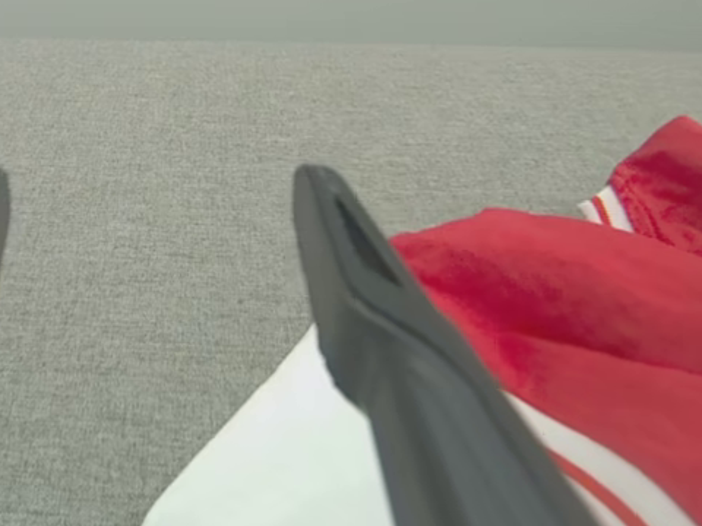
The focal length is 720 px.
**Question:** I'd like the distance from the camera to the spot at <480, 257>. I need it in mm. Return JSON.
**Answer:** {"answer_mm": 249}

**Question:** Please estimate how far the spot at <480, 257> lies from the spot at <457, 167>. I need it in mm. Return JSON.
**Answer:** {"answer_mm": 89}

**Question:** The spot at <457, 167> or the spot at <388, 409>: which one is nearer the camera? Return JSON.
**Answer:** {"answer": "spot at <388, 409>"}

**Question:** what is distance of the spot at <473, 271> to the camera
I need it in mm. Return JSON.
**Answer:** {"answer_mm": 250}

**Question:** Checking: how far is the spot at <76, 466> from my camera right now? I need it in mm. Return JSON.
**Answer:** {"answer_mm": 201}

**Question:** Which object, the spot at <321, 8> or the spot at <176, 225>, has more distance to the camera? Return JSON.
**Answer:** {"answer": "spot at <321, 8>"}

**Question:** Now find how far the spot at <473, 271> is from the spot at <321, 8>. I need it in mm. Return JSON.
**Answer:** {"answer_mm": 475}

